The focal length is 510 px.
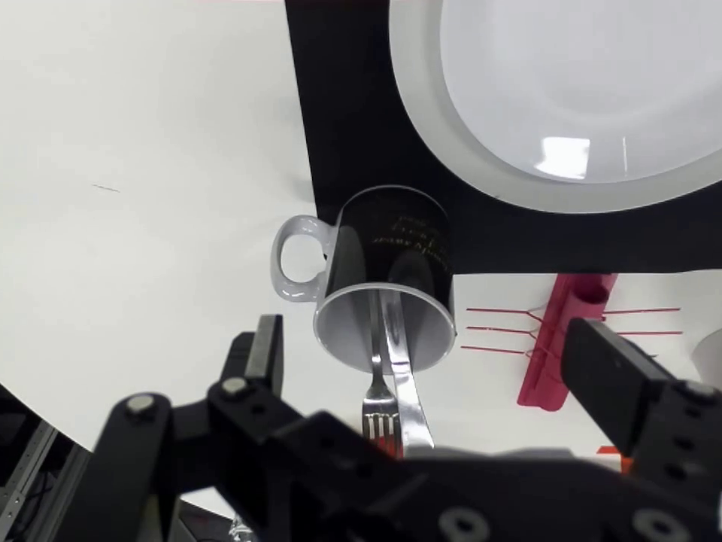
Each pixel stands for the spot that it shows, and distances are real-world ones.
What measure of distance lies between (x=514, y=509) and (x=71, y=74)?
35.9cm

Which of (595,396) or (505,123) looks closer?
(595,396)

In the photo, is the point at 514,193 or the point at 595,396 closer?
the point at 595,396

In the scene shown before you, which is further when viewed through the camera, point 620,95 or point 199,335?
point 199,335

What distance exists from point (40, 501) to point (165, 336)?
1880 mm

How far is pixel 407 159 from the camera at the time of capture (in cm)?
35.0

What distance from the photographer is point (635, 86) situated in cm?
29.7

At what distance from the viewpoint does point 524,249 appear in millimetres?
400

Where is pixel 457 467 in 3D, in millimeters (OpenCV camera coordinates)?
(16, 33, 88)

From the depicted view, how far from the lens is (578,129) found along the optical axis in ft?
1.02

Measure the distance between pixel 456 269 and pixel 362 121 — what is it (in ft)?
0.49

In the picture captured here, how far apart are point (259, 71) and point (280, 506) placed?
0.919 feet

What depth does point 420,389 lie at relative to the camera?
0.55m

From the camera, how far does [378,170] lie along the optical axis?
1.172ft

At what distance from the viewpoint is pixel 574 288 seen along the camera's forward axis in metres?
0.42

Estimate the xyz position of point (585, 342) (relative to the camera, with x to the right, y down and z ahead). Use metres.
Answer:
(0.064, 0.020, 0.154)

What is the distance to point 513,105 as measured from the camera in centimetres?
30.1
